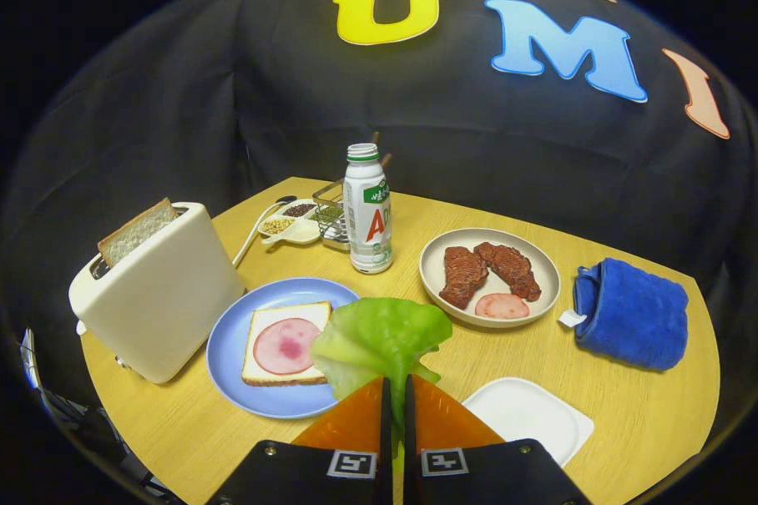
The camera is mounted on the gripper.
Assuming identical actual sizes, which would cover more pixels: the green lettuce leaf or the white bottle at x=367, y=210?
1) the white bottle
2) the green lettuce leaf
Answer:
2)
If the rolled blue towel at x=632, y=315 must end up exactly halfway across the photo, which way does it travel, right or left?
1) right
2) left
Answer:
2)
